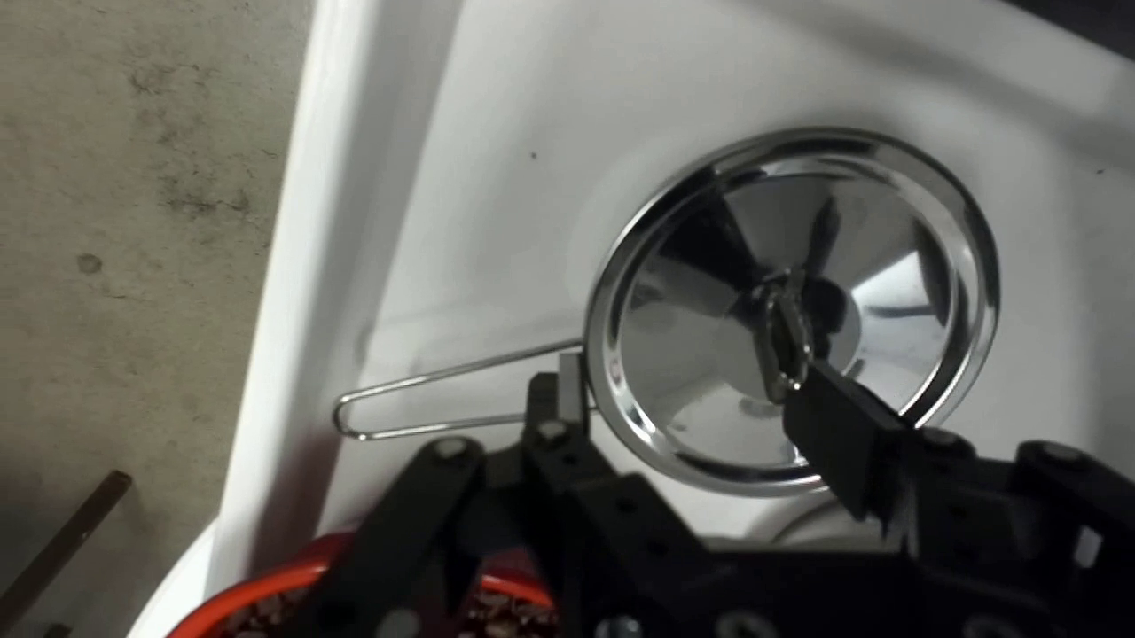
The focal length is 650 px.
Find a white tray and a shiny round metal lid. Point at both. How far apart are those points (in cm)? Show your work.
White tray: at (502, 116), depth ≈ 16.6 cm
Shiny round metal lid: at (817, 213), depth ≈ 15.9 cm
Offset across the image ≈ 8.2 cm
Depth offset = 16.6 − 15.9 = 0.7 cm
Distance = √(offset across the image² + depth offset²) = √(8.2² + 0.7²) = 8.2 cm
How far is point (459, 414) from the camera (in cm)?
20.4
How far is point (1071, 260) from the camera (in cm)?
17.7
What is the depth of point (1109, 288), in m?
0.180
